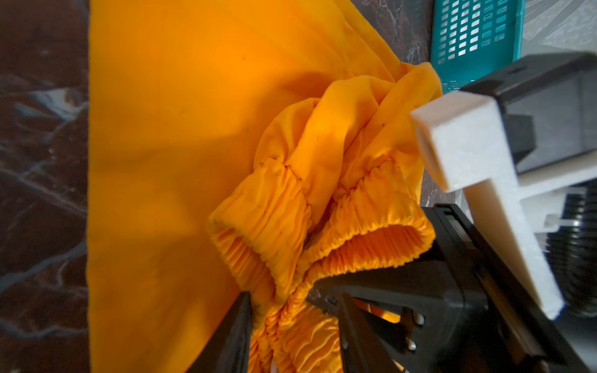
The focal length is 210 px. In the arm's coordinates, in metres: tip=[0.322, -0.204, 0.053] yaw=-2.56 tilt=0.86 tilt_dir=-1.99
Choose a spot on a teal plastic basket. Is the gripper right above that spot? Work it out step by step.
Teal plastic basket: pixel (477, 27)
Going straight down, the gripper lands at: (285, 300)
Gap right in the picture: about 0.320 m
Gap up in the picture: about 0.245 m
Picture right, in the arm's axes = (cos(yaw), sin(yaw)) = (cos(-2.56), sin(-2.56)) = (-0.836, -0.549)
Picture up, in the arm's axes = (-sin(yaw), cos(yaw)) = (0.549, -0.836)
Move = gap right * picture right + gap up * picture up = 0.320 * (-0.836, -0.549) + 0.245 * (0.549, -0.836) = (-0.133, -0.381) m
Goal = tip + move = (0.322, -0.204) + (-0.133, -0.381) = (0.189, -0.585) m
Distance to move = sqrt((-0.133)^2 + (-0.381)^2) = 0.404 m
Lined up (within 0.02 m)? 0.404 >= 0.02, so no
